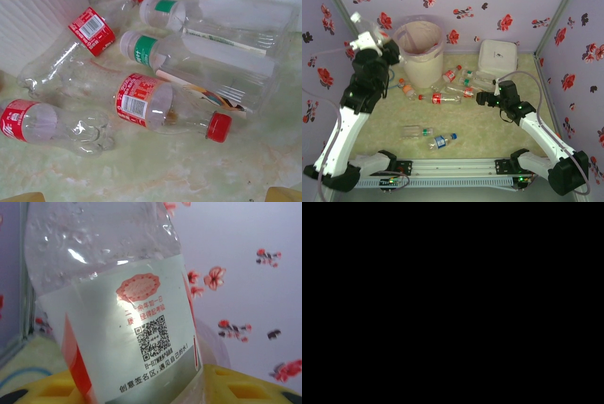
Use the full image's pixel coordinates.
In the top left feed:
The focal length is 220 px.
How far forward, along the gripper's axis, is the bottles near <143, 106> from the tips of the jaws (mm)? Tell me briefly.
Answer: Around 156 millimetres to go.
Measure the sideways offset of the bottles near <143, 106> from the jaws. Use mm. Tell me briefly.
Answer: 10 millimetres to the left.
